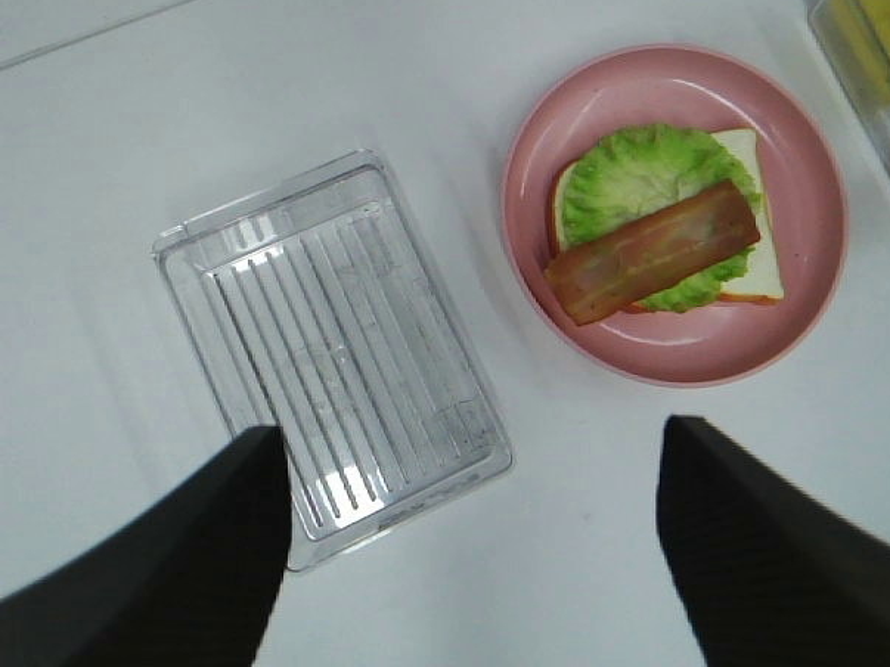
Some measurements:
Question for the scene: gripper goes 50 centimeters ahead in its facing direction — is the plate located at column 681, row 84 still beyond it? Return JSON.
Answer: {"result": false}
Which side would I find the plate on relative to my fingers, left or right? Return JSON.
Answer: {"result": "right"}
